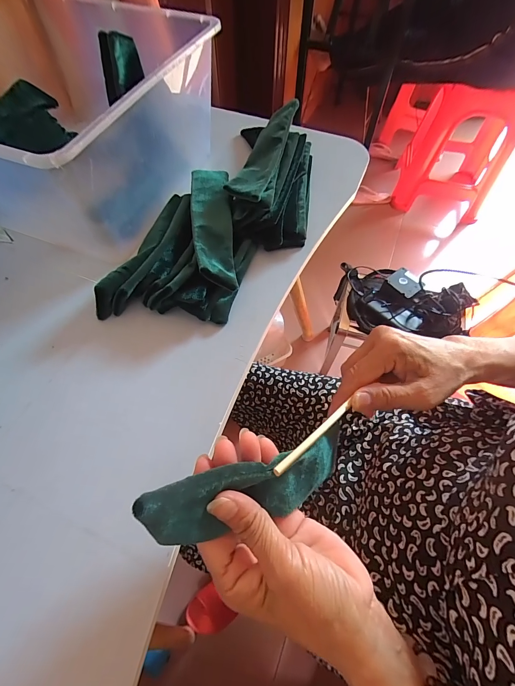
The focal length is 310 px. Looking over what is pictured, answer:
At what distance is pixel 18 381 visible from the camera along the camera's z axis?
0.950ft

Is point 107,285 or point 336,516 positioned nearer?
point 107,285

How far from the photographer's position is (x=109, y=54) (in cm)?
38.0

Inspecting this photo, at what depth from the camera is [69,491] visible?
244 mm

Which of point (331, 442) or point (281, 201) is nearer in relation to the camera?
point (331, 442)

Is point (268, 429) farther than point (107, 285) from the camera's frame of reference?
Yes

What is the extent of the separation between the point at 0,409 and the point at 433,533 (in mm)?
397

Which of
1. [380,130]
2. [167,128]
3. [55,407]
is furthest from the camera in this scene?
[380,130]

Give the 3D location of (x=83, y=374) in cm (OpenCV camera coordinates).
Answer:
(-16.6, 3.0, 29.5)

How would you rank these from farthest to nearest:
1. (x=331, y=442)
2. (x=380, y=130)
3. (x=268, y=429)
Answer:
(x=380, y=130) > (x=268, y=429) > (x=331, y=442)

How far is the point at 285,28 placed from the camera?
1.317m

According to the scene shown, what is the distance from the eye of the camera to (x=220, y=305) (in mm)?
329

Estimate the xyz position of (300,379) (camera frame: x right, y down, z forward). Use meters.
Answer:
(0.071, 0.060, 0.505)

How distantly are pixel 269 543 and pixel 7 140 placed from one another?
517 millimetres

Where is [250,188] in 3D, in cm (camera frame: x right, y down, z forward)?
(-0.8, -17.0, 33.7)

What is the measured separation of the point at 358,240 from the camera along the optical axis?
1.443 metres

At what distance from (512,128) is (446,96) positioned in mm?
258

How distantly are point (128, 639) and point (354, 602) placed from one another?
0.462 ft

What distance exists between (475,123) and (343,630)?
1.809m

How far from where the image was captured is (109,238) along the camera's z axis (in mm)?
336

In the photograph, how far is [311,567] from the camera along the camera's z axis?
17.4 cm

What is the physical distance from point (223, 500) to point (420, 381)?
7.19 inches

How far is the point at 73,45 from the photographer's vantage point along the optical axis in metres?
0.447
